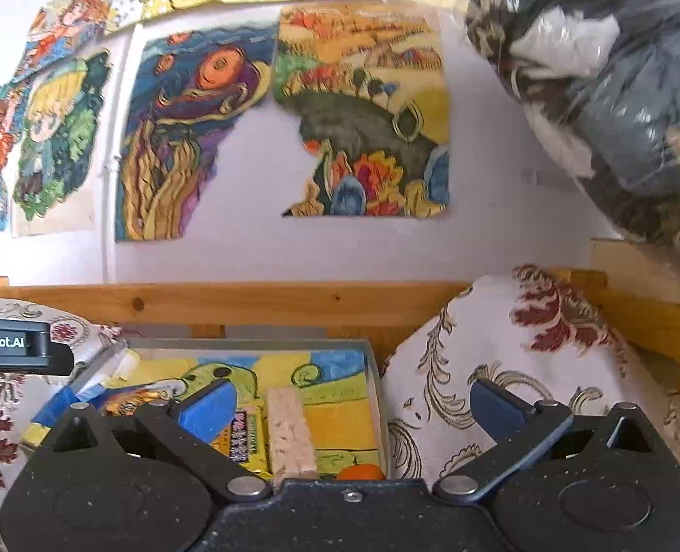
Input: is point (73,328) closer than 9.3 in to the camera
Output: no
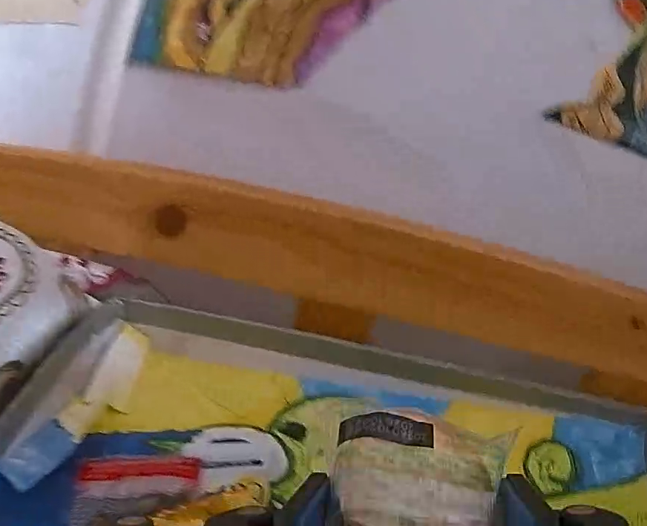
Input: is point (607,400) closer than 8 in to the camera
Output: no
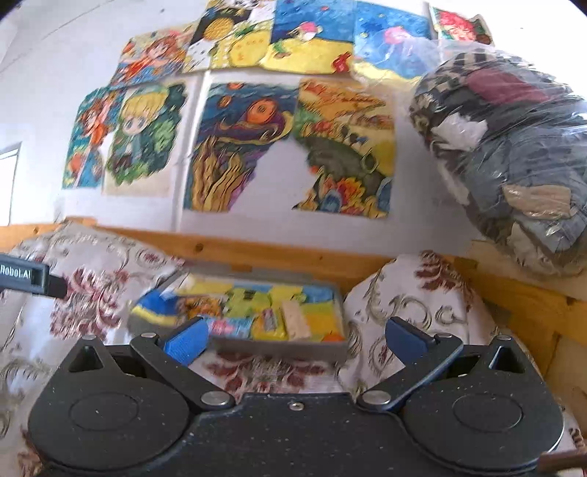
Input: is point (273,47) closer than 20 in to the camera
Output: no
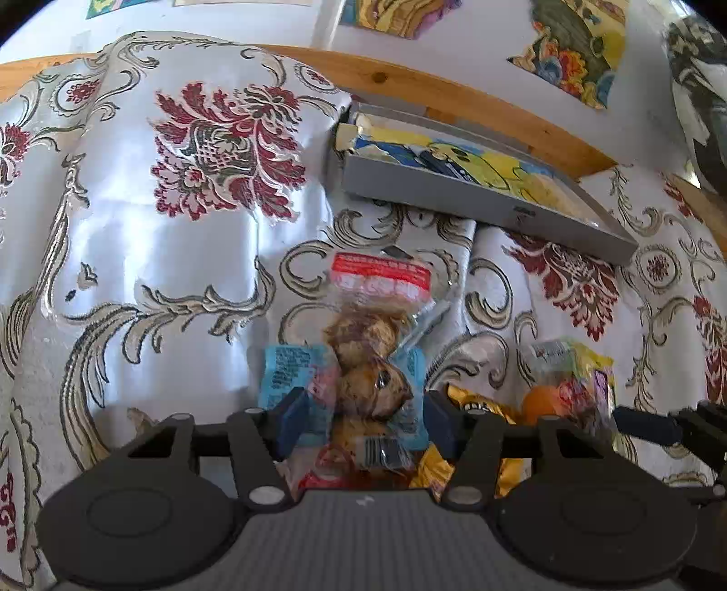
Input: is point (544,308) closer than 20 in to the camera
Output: yes
